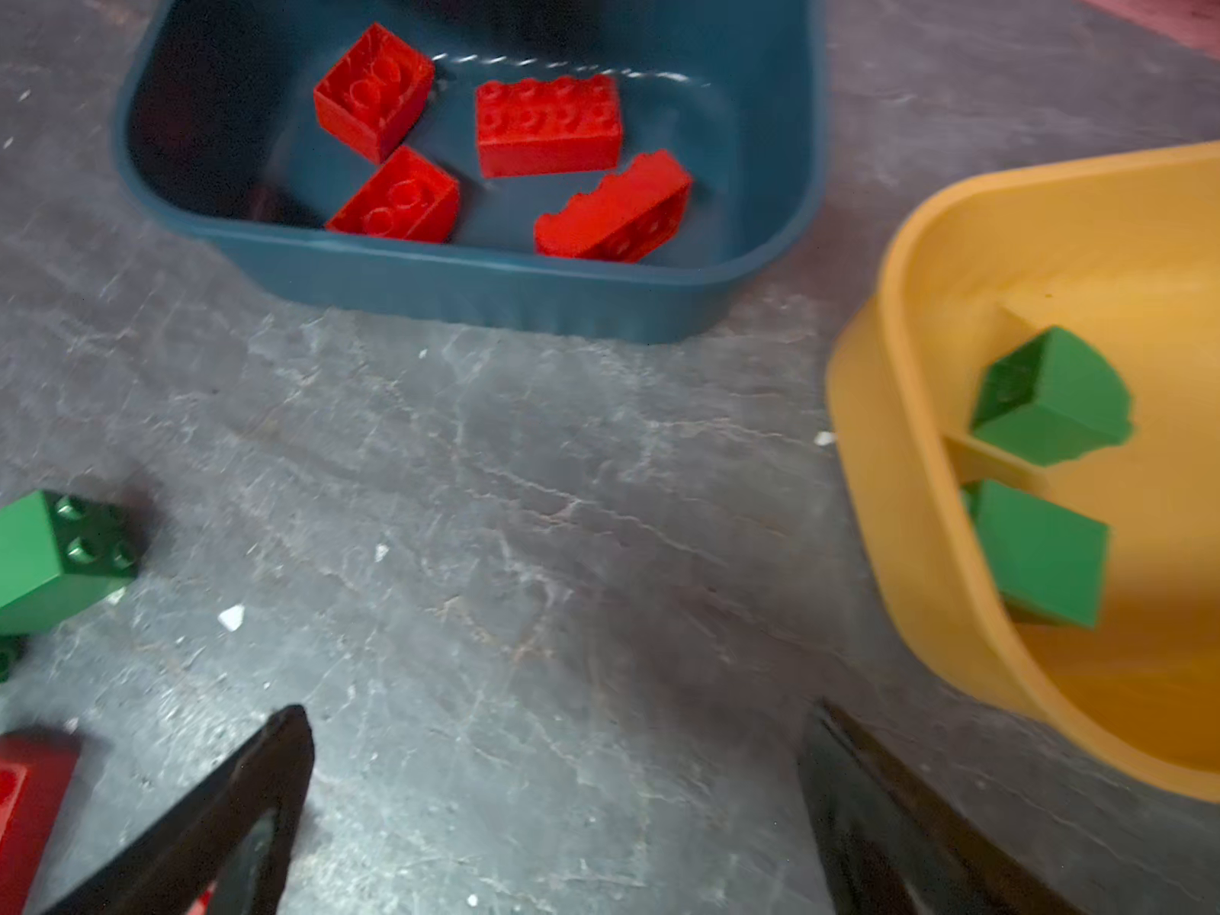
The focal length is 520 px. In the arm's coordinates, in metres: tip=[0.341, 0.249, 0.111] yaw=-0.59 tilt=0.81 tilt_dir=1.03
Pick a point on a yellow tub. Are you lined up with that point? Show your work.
Yellow tub: pixel (935, 555)
Spot straight below the gripper: (555, 689)
Offset right in the picture ≈ 0.109 m
Offset up in the picture ≈ 0.037 m
Picture right, in the arm's axes = (cos(yaw), sin(yaw)) = (cos(-0.59), sin(-0.59)) = (0.831, -0.556)
Picture up, in the arm's axes = (-sin(yaw), cos(yaw)) = (0.556, 0.831)
Move = offset right × picture right + offset up × picture up = 0.109 × (0.831, -0.556) + 0.037 × (0.556, 0.831) = (0.111, -0.030) m
New position = tip + move = (0.341, 0.249) + (0.111, -0.030) = (0.452, 0.219) m
Distance to move = √(0.111² + (-0.030)²) = 0.115 m
Lined up (within 0.02 m)? 0.115 ≥ 0.02, so no
